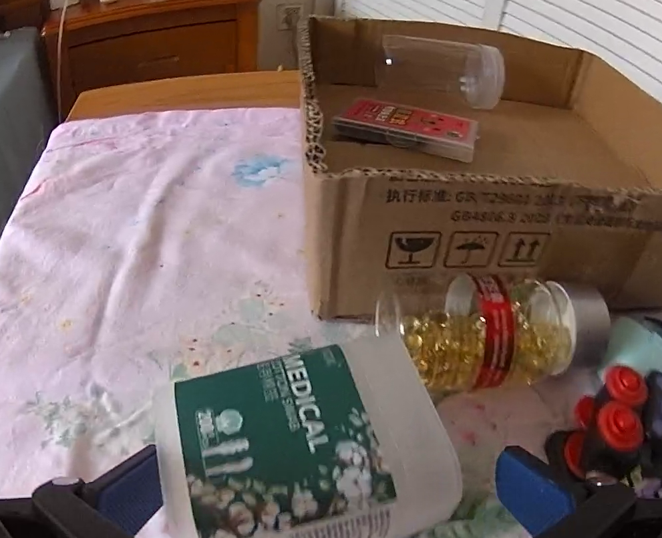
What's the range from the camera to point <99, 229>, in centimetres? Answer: around 25.8cm
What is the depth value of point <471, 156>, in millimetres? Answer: around 287mm
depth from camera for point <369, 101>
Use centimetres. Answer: around 33.1cm
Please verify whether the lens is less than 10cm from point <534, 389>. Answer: no
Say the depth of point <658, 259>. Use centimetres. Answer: around 20.6cm
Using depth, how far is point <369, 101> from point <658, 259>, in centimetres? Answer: around 21.1cm
